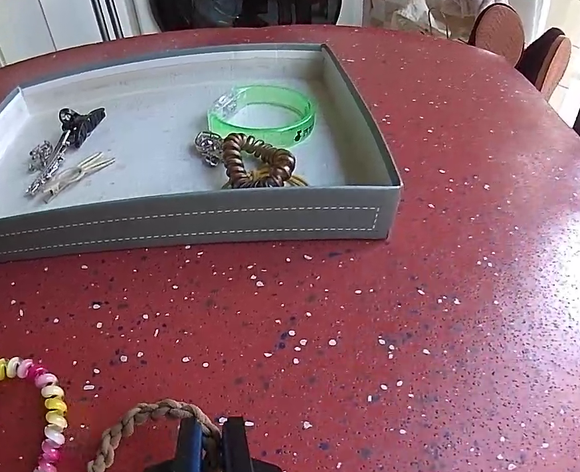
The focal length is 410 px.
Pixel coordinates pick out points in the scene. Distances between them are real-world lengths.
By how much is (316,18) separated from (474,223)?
97.4 cm

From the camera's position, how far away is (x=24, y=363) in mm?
149

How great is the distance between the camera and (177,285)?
19.2 centimetres

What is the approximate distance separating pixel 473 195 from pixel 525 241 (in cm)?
4.6

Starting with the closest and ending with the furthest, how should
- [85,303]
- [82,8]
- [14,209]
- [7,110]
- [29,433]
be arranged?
[29,433] < [85,303] < [14,209] < [7,110] < [82,8]

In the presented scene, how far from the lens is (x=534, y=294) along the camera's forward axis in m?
0.201

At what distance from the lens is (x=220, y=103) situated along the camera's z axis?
0.282m

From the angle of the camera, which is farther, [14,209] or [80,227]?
[14,209]

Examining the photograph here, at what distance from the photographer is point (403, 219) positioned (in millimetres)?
232

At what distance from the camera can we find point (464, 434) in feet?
0.482

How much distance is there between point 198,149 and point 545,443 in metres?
0.257

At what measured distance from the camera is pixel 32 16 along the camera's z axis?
84.2 centimetres

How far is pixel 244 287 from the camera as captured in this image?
193 millimetres

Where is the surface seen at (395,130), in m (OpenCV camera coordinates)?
(0.083, -0.083, 0.303)

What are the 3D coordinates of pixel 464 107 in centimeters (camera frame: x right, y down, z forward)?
(16.6, -12.6, 34.8)

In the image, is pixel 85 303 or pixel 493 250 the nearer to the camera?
pixel 85 303

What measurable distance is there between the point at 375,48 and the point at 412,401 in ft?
1.325

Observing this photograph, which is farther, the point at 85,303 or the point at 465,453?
the point at 85,303

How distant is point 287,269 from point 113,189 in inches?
4.84

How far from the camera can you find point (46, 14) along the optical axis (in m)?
0.903

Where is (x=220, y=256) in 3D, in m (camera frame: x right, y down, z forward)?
(-0.035, 0.010, 0.206)

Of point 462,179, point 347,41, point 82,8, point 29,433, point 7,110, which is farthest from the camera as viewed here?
point 82,8

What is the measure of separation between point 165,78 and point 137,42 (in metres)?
0.175
